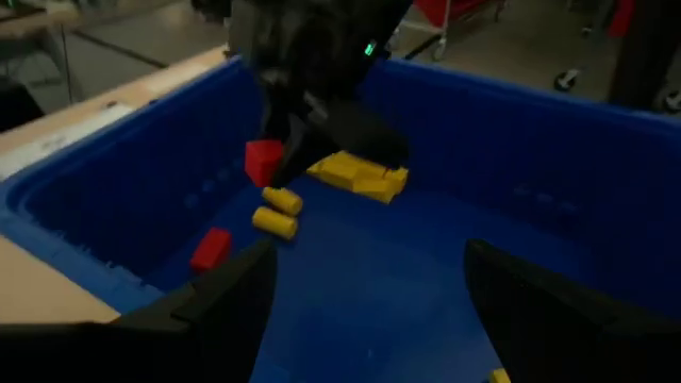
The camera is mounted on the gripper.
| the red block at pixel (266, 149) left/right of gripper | left |
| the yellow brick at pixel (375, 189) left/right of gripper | right |
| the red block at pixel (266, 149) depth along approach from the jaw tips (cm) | 20.4 |
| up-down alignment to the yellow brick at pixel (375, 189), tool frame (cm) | 12.7 down |
